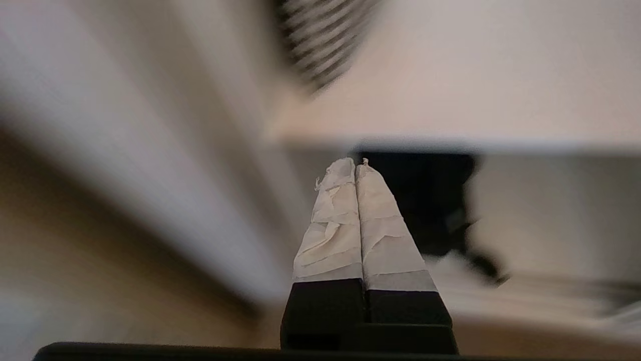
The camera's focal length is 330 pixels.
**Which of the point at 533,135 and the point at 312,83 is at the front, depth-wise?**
point at 533,135

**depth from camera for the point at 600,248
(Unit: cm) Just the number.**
76.0

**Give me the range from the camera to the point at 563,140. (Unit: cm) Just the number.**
38.4

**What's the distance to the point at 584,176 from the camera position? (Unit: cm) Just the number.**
86.1

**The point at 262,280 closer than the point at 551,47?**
no

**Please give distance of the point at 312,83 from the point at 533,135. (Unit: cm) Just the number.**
29.8

